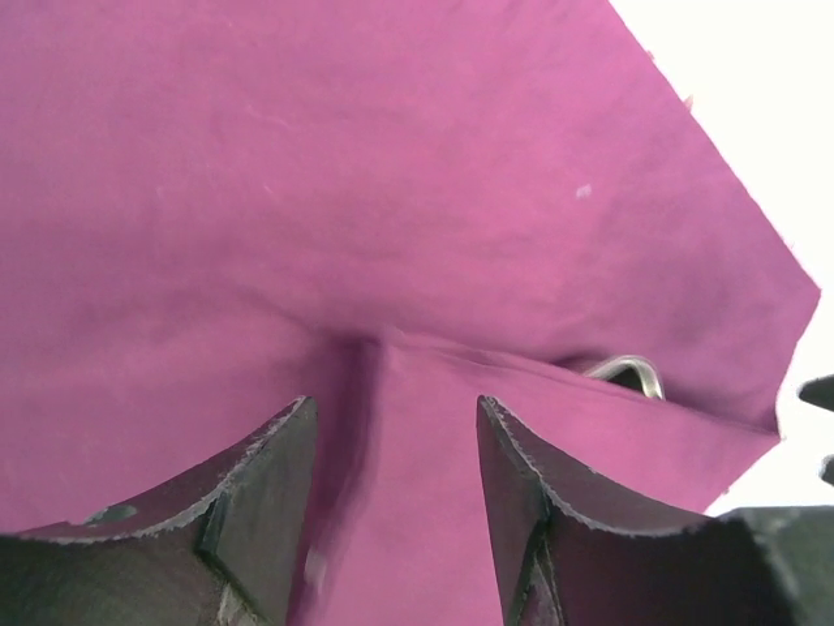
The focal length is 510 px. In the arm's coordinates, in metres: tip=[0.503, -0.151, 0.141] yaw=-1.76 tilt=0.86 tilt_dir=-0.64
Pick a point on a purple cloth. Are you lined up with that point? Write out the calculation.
Purple cloth: pixel (253, 189)
Spot straight below the gripper: (296, 346)
Offset right in the picture: about -0.020 m
Offset up in the picture: about 0.076 m
Picture right, in the arm's axes = (cos(yaw), sin(yaw)) = (cos(-1.76), sin(-1.76)) = (-0.188, -0.982)
Picture up, in the arm's axes = (-sin(yaw), cos(yaw)) = (0.982, -0.188)
Move = offset right * picture right + offset up * picture up = -0.020 * (-0.188, -0.982) + 0.076 * (0.982, -0.188) = (0.078, 0.005) m
Target = tip + move = (0.503, -0.151) + (0.078, 0.005) = (0.581, -0.146) m
Distance to move = sqrt(0.078^2 + 0.005^2) = 0.078 m
Lined up (within 0.02 m)? 0.078 >= 0.02, so no
